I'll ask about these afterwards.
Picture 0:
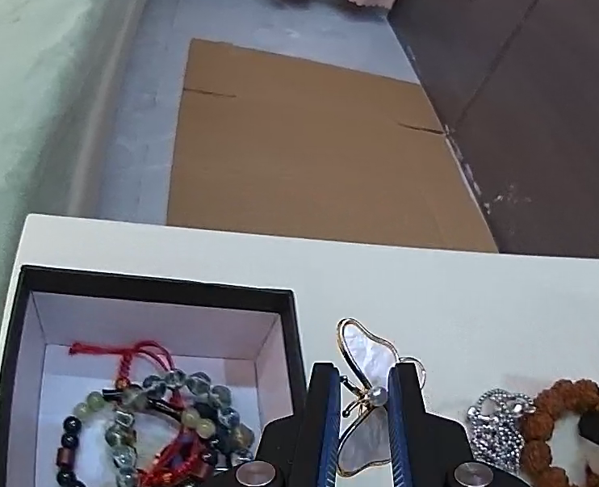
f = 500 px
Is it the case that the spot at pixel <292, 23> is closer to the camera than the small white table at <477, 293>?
No
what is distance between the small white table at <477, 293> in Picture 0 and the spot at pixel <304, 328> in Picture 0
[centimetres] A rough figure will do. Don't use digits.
Twelve centimetres
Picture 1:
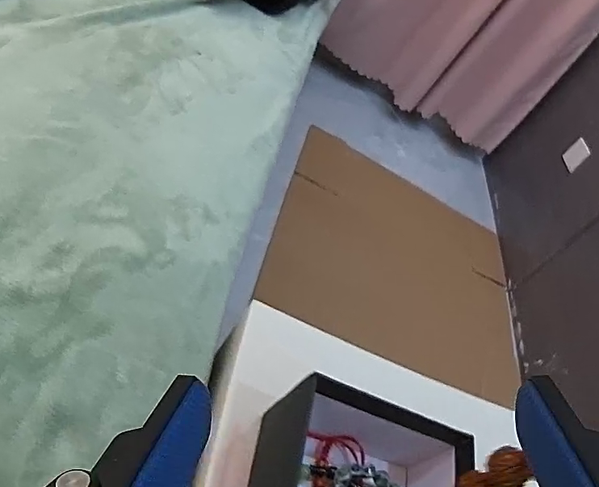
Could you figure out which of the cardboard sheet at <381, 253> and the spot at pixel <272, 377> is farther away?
The cardboard sheet at <381, 253>
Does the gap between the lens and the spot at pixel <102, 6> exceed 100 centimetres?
No
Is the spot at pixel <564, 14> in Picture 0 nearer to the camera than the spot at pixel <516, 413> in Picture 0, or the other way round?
The spot at pixel <516, 413> in Picture 0
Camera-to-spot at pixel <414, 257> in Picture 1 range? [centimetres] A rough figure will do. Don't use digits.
One hundred twenty centimetres
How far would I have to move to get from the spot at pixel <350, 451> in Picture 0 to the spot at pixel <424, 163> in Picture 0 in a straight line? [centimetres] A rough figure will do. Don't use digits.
One hundred eight centimetres
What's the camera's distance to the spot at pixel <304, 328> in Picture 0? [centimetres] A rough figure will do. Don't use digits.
Twenty-five centimetres
